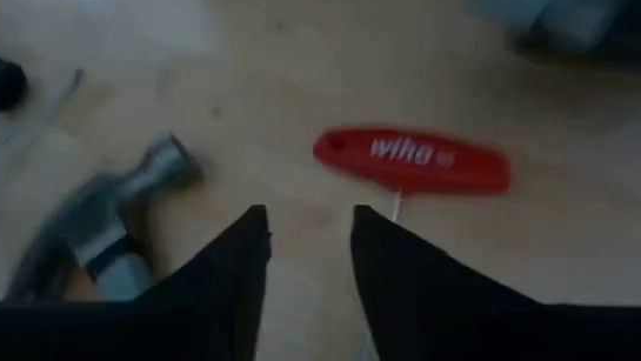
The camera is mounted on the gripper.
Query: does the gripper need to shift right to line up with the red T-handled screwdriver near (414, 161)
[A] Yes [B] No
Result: [A]
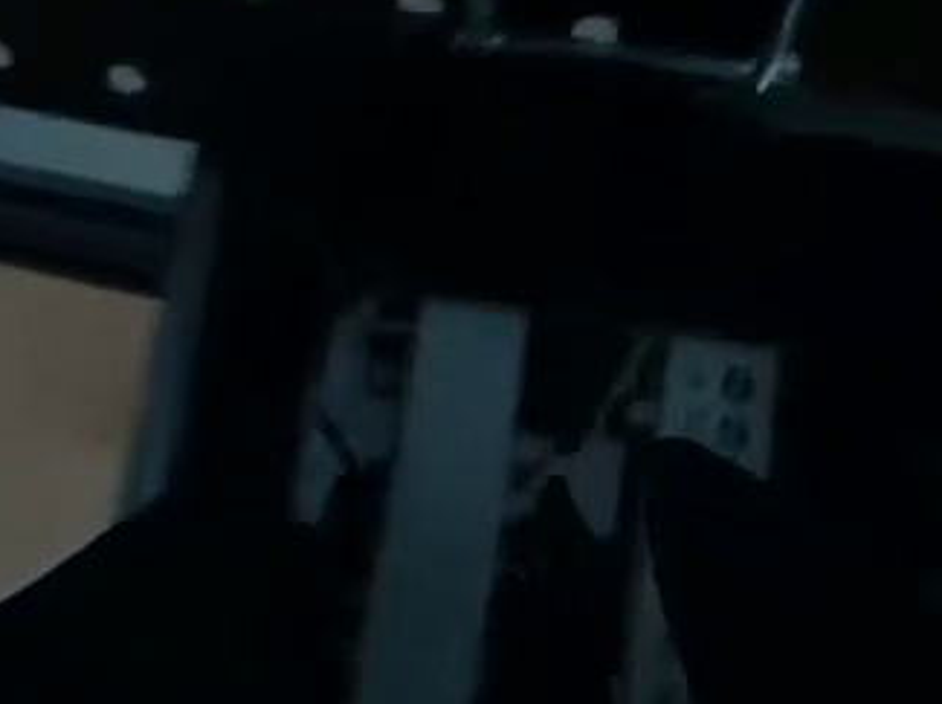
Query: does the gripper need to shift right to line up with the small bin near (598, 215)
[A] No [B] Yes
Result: [B]
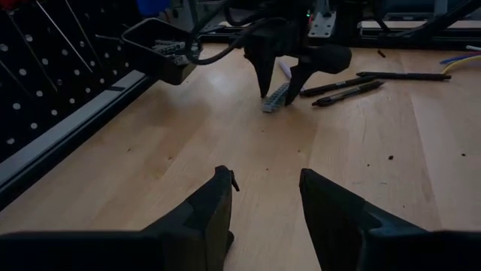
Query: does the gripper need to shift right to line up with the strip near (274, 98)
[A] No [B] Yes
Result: [B]
